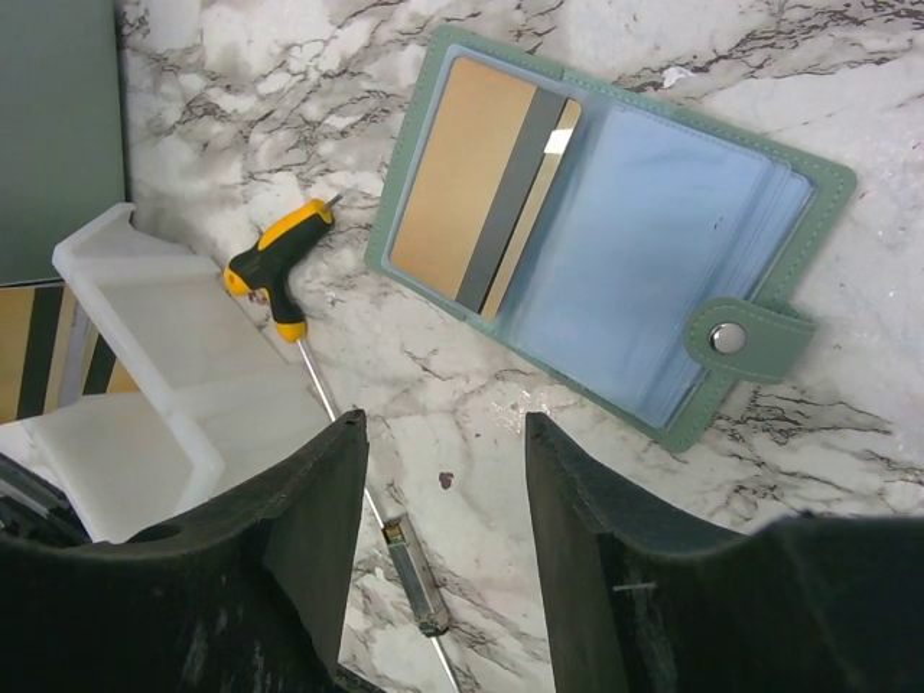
- Give the gold credit card's location relative to the fingertip point as (x, y, z) in metres; axes follow the camera with x right, y down, z forward.
= (0.018, -0.098, 0.059)
